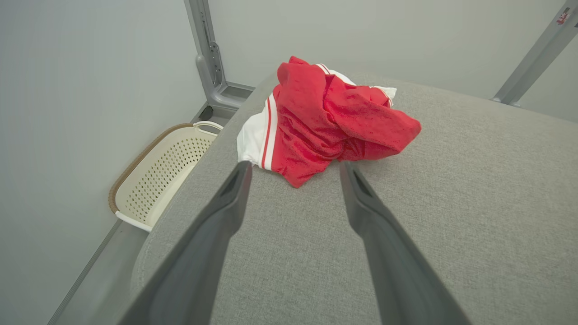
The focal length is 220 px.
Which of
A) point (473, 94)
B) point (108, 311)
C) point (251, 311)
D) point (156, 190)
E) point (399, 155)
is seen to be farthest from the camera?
point (473, 94)

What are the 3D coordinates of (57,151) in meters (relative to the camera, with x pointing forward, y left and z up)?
(0.356, 0.393, 0.007)

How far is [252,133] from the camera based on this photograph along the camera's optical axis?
311 millimetres

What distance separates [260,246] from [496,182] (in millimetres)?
300

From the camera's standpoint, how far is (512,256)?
213mm

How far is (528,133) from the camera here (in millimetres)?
336

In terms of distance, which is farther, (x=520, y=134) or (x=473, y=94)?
(x=473, y=94)

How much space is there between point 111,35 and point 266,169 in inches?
16.99

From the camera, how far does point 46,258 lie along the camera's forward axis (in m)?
0.358

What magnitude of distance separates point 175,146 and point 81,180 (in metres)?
0.255

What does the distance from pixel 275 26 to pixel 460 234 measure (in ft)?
2.416

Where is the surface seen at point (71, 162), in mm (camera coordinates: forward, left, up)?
(383, 393, -13)

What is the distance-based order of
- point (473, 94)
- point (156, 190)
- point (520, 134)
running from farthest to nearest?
point (473, 94), point (156, 190), point (520, 134)

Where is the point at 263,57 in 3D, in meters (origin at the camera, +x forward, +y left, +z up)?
(0.802, 0.091, 0.360)

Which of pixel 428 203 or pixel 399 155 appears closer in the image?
pixel 428 203

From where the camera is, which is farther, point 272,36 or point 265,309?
point 272,36

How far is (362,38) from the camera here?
66.2 cm

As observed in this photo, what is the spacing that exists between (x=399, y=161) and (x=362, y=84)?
19.9 cm

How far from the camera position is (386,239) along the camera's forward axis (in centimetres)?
6.7

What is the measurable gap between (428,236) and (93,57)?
597mm

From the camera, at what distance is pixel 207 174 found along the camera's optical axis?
0.957ft

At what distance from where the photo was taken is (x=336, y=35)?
680 mm

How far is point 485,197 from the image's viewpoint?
0.253m
